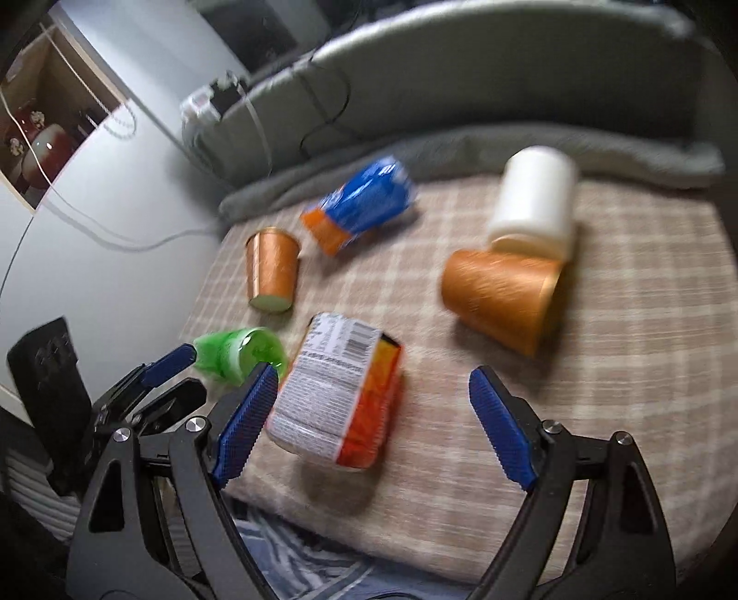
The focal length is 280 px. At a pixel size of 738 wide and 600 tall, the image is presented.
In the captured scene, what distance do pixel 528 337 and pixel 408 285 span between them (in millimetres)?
139

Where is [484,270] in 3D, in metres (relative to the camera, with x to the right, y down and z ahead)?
(0.074, -0.015, 0.176)

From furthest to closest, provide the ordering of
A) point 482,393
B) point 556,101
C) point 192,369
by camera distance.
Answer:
point 192,369 > point 556,101 > point 482,393

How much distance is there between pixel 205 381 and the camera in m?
0.332

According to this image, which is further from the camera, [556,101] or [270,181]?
[270,181]

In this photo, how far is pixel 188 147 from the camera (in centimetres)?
46.4

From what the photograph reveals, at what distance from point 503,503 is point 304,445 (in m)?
0.139

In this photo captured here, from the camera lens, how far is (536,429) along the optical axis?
0.066 meters

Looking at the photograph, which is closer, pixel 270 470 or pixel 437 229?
pixel 270 470

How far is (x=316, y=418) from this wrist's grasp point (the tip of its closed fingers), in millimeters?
56

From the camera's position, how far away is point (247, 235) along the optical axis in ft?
1.595

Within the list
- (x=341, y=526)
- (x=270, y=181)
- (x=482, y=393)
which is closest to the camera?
(x=482, y=393)

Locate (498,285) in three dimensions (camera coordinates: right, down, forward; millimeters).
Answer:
(79, -5, 165)

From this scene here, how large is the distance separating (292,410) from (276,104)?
1.293 feet

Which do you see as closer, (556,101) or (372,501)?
(372,501)

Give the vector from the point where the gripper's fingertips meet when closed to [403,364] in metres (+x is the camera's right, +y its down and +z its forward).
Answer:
(0.026, 0.023, 0.102)

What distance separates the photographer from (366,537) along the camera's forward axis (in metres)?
0.160

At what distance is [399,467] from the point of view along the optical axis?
0.605ft

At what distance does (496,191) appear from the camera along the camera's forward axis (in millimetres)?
280

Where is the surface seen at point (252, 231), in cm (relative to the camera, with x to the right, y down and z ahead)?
(-21.7, -11.2, 48.2)

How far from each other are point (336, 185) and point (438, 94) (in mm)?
193

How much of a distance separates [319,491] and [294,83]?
46.2 cm

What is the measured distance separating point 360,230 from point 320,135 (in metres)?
0.185

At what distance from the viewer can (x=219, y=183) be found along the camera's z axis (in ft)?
1.706

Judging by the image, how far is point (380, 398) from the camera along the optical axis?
177mm

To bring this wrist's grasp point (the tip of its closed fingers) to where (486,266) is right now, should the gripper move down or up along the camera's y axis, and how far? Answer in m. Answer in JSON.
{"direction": "up", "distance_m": 0.054}

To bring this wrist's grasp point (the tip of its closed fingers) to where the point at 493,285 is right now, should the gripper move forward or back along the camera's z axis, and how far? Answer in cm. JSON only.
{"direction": "forward", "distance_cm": 3.9}
